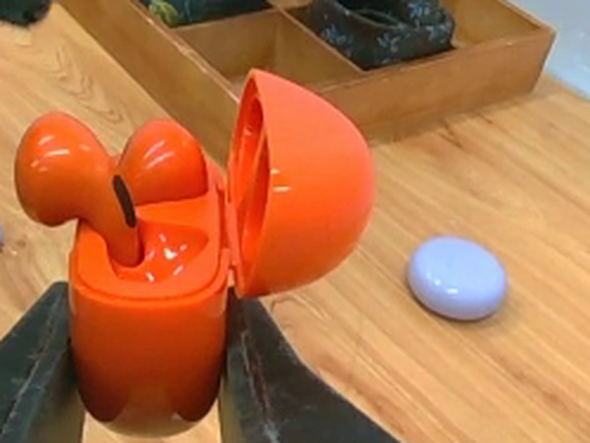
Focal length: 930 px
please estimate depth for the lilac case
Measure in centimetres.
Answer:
roughly 45.4 cm
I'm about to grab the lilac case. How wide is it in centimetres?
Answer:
roughly 4.8 cm
